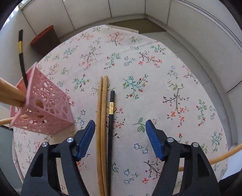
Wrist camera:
From the camera, how far is the pink basket at pixel (44, 108)?
Options: 8.2 cm | 17.3 cm | 3.9 cm
8.2 cm
closest to cam between the spot at pixel (179, 98) and the spot at pixel (191, 52)?
Options: the spot at pixel (179, 98) | the spot at pixel (191, 52)
the spot at pixel (179, 98)
What is the depth value of the floral tablecloth at pixel (151, 96)?
Options: 58.9 cm | 29.8 cm | 15.1 cm
15.1 cm
Measure the straight-line distance from the floral tablecloth at pixel (151, 96) to the pink basket at pixel (44, 108).
Options: 15.9 cm | 7.8 cm
15.9 cm
Is the distance from the camera to the spot at pixel (131, 44) greater than the distance to the spot at pixel (192, 104)?
Options: Yes | No
Yes
Give me the depth of the spot at pixel (104, 153).
Options: 6.1 cm | 12.1 cm
12.1 cm
Estimate the camera's range to the spot at pixel (149, 61).
Options: 18.1 cm | 10.5 cm
18.1 cm
